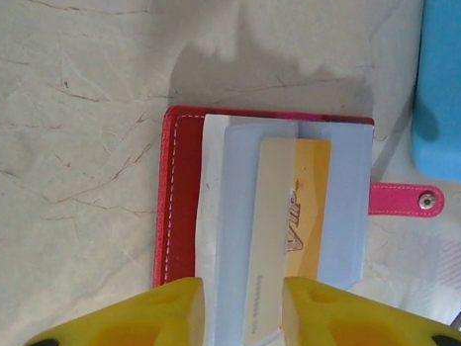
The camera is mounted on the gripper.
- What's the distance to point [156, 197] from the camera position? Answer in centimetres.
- 12.9 cm
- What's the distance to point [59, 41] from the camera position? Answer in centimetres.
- 9.8 cm
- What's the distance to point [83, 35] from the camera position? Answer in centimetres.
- 10.2 cm
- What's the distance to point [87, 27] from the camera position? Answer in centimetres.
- 10.3 cm
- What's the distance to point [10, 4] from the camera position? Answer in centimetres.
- 8.9 cm
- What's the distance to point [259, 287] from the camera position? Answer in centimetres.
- 15.8 cm
